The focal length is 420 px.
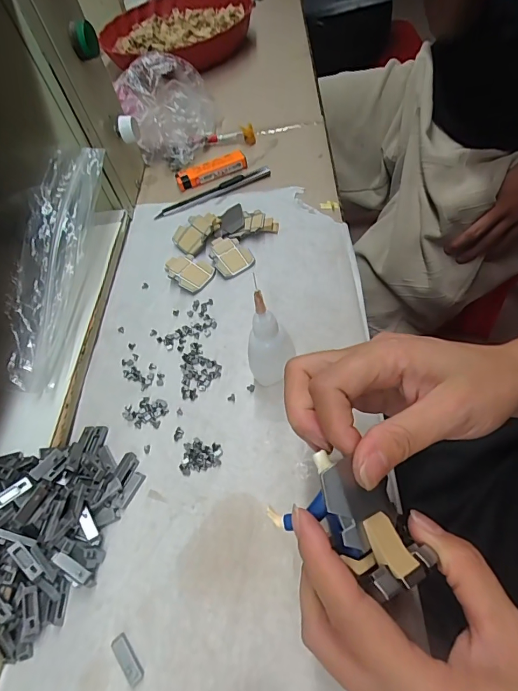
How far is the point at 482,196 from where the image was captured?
0.551m

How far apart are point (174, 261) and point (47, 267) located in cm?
10.9

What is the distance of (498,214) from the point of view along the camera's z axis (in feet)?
1.844

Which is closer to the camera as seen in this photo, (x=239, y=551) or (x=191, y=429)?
(x=239, y=551)

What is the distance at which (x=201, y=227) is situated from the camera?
0.405 metres

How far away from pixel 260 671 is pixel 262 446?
120mm

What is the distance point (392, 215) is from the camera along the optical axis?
0.666 m

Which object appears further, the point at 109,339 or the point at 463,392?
the point at 109,339

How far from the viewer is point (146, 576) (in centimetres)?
25.2

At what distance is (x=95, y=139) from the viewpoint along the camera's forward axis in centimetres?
38.8

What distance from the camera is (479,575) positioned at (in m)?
0.164

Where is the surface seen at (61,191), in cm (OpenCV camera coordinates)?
(-15.9, -12.4, 34.2)

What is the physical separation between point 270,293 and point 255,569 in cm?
21.2

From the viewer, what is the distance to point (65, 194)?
343 mm

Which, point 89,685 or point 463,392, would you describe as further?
point 89,685

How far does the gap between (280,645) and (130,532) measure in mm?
110

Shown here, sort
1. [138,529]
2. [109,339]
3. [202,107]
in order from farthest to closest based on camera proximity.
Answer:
[202,107], [109,339], [138,529]

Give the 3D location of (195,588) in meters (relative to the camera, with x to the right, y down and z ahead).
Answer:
(-0.036, 0.140, 0.244)

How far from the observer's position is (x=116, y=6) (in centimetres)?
68.3

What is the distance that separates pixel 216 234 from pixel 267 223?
0.051m

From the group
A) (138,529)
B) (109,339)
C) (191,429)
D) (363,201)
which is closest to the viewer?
(138,529)

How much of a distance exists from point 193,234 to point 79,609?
308 millimetres

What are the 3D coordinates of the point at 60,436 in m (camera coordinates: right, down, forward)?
(-0.140, 0.064, 0.299)
